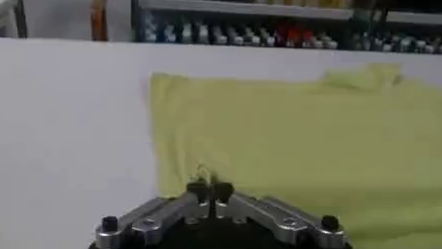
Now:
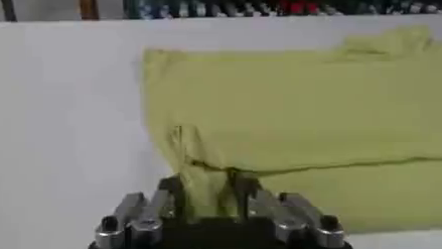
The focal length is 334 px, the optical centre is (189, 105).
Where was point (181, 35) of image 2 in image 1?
[184, 60]
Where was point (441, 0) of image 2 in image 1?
[431, 36]
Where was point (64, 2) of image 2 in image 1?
[77, 16]
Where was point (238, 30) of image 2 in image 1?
[235, 59]
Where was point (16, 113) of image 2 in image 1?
[42, 120]
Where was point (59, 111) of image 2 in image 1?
[78, 121]
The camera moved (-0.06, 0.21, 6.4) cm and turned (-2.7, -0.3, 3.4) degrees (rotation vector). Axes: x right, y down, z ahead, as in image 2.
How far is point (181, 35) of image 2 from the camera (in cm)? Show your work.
In image 1: (184, 60)
Lens distortion: small
With the camera's turn undone = (184, 60) rotated by (2.7, 0.3, -3.4) degrees = (183, 44)
Disparity in y = 44 - 35 = 9 px, too small to triangulate
Depth by eye ≈ 48.9 cm
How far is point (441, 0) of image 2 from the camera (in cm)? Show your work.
In image 1: (431, 36)
Lens distortion: small
With the camera's turn undone = (431, 36) rotated by (2.7, 0.3, -3.4) degrees = (432, 5)
Disparity in x = 432 - 441 = -9 px, too small to triangulate
Depth by eye ≈ 154.0 cm
